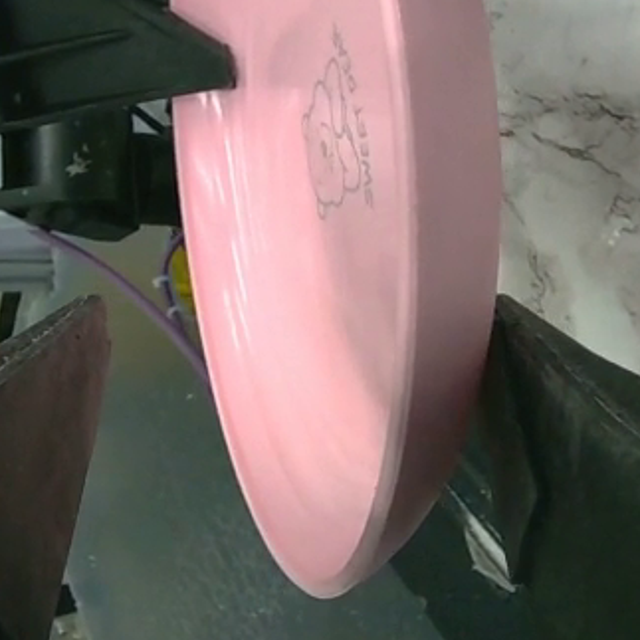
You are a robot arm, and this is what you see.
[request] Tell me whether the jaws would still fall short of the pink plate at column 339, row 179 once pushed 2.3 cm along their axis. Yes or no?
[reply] Yes
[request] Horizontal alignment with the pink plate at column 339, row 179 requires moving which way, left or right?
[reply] Right
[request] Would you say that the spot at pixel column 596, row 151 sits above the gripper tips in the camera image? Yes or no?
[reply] Yes
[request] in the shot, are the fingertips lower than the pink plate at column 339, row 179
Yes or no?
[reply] Yes
